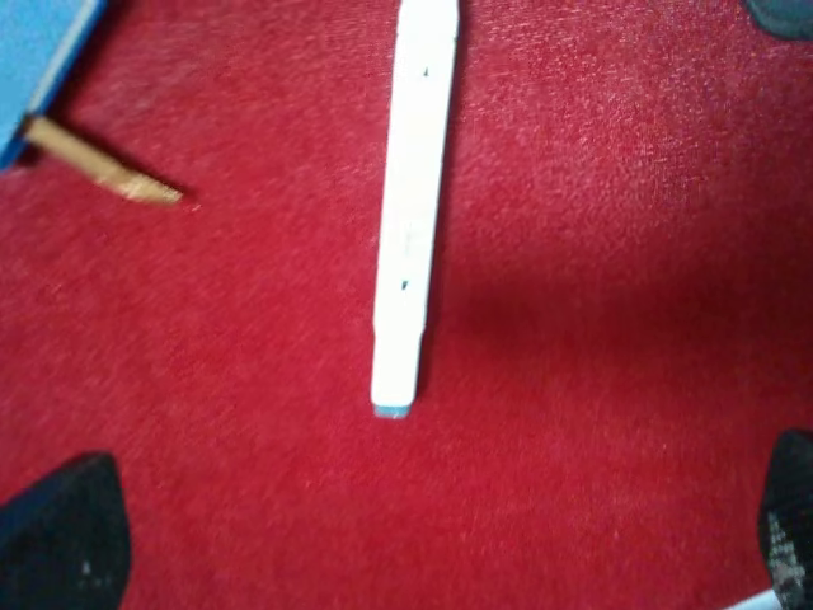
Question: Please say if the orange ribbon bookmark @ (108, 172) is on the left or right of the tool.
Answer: Left.

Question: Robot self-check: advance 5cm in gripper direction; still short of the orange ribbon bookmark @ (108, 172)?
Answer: Yes.

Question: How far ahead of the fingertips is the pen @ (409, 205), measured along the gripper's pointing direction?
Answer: Roughly 12.2cm.

